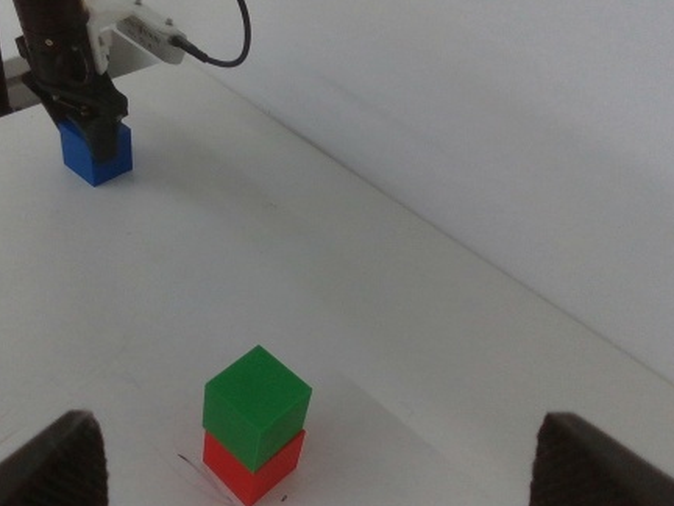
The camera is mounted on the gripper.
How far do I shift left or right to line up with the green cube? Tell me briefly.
Taken left-right from the claw, the green cube is located 0.024 m left.
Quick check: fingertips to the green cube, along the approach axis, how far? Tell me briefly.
The gripper's remaining advance to be level with the green cube is 0.282 m.
